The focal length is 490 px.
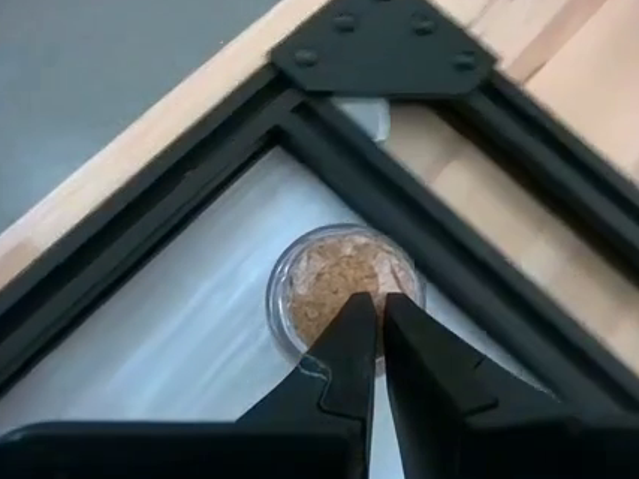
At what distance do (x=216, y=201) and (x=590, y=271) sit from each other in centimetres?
14.1

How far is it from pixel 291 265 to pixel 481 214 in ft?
0.311

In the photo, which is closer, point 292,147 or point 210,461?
point 210,461

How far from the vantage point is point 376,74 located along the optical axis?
174mm

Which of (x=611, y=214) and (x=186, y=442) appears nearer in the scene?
(x=186, y=442)

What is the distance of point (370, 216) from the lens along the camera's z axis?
170 mm

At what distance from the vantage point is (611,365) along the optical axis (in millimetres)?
155

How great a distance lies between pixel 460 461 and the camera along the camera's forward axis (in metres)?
0.063

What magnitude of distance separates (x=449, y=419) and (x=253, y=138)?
0.417 ft

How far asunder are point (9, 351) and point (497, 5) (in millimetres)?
225

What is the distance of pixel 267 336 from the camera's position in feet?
0.552

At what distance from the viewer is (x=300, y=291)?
0.373 ft

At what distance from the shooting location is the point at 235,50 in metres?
0.198

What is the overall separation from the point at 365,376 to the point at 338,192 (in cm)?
11.4

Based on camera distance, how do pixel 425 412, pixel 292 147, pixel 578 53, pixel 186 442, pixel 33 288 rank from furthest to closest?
pixel 578 53, pixel 292 147, pixel 33 288, pixel 425 412, pixel 186 442

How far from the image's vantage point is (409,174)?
167 millimetres

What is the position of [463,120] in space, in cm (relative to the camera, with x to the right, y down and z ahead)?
(5.6, -4.6, 18.7)

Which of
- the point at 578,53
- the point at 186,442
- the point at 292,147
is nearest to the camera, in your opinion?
the point at 186,442

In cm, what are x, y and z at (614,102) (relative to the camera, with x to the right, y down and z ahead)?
(12.4, -5.8, 19.8)

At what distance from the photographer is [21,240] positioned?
0.174m

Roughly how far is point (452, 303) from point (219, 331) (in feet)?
0.268

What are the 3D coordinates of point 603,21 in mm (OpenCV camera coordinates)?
(126, -97, 209)

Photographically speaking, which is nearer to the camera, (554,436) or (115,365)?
(554,436)
